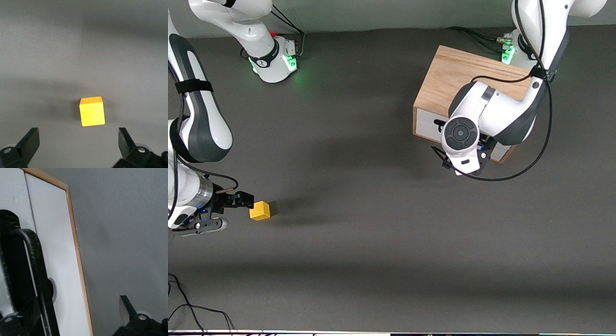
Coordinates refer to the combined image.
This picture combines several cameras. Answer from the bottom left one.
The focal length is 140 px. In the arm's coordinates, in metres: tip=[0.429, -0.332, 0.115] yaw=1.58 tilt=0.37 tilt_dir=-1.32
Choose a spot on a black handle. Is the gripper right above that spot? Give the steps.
Black handle: at (39, 273)
Spot straight below the gripper: (105, 273)
Offset right in the picture ≈ -0.024 m
Offset up in the picture ≈ 0.049 m
Picture right, in the arm's axes = (cos(yaw), sin(yaw)) = (cos(1.58), sin(1.58)) = (-0.009, 1.000)
Picture up, in the arm's axes = (-sin(yaw), cos(yaw)) = (-1.000, -0.009)
Move = offset right · picture right + offset up · picture up = -0.024 · (-0.009, 1.000) + 0.049 · (-1.000, -0.009) = (-0.049, -0.024) m
Target = tip + move = (0.429, -0.332) + (-0.049, -0.024) = (0.380, -0.356) m
Length of the move = √((-0.049)² + (-0.024)²) = 0.055 m
Lined up (within 0.02 m)? 0.055 ≥ 0.02, so no
